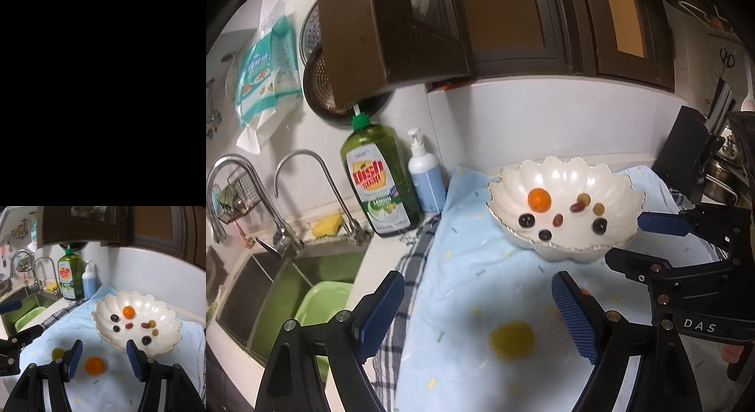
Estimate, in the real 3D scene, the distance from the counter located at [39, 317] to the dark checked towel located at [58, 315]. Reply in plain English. distance from the counter located at [39, 317] to the dark checked towel located at [58, 315] is roughly 105 millimeters
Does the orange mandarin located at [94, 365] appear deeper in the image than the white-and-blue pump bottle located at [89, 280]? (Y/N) N
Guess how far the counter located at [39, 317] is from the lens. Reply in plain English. Measured from the camera, the counter located at [39, 317] is 371 millimeters away.
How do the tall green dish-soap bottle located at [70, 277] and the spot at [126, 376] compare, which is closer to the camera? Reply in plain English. Checking the tall green dish-soap bottle located at [70, 277] against the spot at [126, 376], the one with less depth is the spot at [126, 376].
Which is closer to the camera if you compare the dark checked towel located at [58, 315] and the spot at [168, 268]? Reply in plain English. Between the dark checked towel located at [58, 315] and the spot at [168, 268], the one more in the foreground is the spot at [168, 268].
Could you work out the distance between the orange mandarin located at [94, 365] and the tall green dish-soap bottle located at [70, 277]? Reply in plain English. The direct distance between the orange mandarin located at [94, 365] and the tall green dish-soap bottle located at [70, 277] works out to 353 millimeters.
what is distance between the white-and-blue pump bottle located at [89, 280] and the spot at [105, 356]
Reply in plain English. The Euclidean distance from the white-and-blue pump bottle located at [89, 280] to the spot at [105, 356] measures 308 millimeters.
